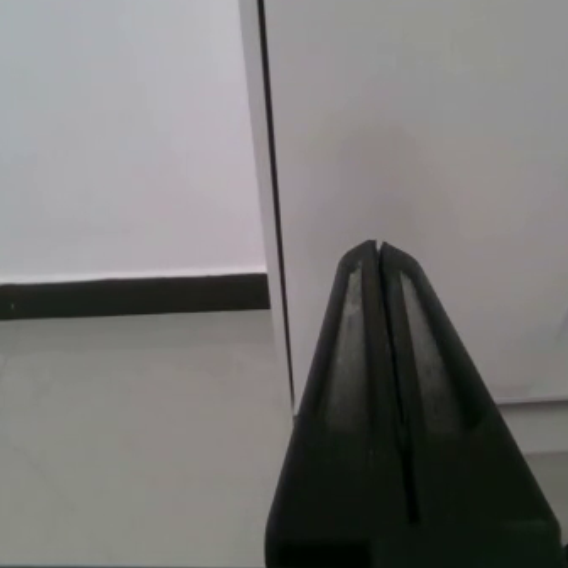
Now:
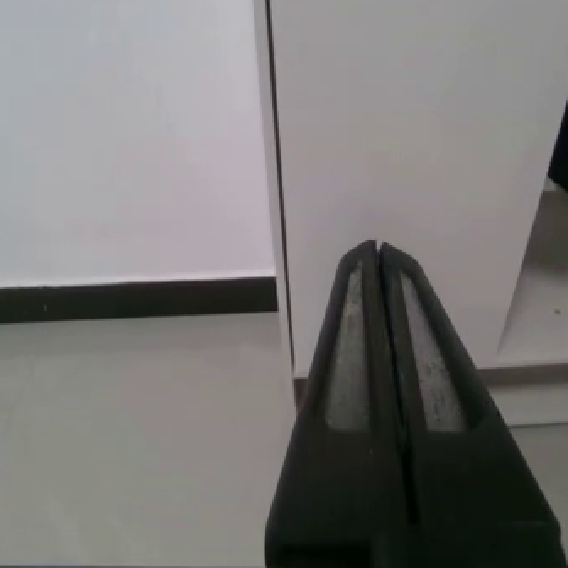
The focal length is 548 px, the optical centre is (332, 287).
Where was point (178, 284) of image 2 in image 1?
[160, 283]
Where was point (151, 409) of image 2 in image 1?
[130, 430]
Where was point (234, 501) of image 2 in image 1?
[222, 543]
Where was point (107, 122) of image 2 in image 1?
[65, 101]
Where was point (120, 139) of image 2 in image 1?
[83, 121]
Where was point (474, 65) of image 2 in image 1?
[542, 65]
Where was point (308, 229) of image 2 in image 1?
[308, 266]
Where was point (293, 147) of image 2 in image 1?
[288, 172]
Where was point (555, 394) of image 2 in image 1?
out of view
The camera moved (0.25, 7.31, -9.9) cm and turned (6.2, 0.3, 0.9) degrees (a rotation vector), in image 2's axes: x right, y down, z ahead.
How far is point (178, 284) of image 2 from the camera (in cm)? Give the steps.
In image 1: (160, 283)
Lens distortion: small
Without the rotation = (160, 283) rotated by (-6.2, -0.3, -0.9) degrees = (156, 345)
Shift in y = 345 - 284 = 61 px
Pixels from centre = 345 - 287 = 58 px
Depth = (focal length * move down - pixels from centre * move ahead) / shift = (548 * 7.31 - 58 * (-9.9)) / 61 = (4005.88 - (-574.2)) / 61 = 4580.08 / 61 = 75.1 cm
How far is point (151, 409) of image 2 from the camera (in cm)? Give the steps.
In image 1: (130, 430)
Lens distortion: small
Without the rotation = (130, 430) rotated by (-6.2, -0.3, -0.9) degrees = (122, 499)
Shift in y = 499 - 409 = 90 px
Pixels from centre = 499 - 287 = 212 px
Depth = (focal length * move down - pixels from centre * move ahead) / shift = (548 * 7.31 - 212 * (-9.9)) / 90 = (4005.88 - (-2098.8)) / 90 = 6104.68 / 90 = 67.8 cm
